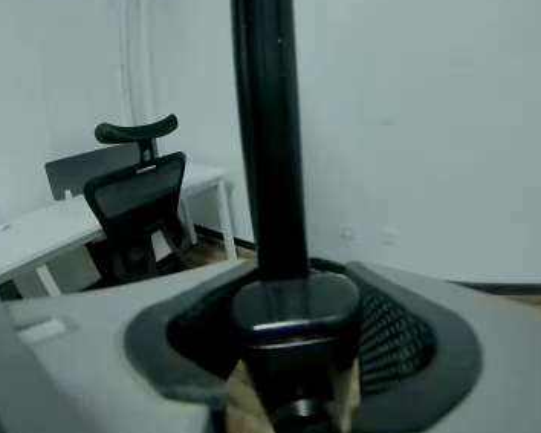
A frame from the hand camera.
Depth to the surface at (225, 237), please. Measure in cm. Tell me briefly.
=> Roughly 193.7cm.
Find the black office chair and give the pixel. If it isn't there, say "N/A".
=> (138, 188)
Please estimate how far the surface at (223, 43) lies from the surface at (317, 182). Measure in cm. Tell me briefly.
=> 117.9cm or so.
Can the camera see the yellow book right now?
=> Nope.
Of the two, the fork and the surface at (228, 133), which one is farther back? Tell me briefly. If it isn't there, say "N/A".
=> N/A
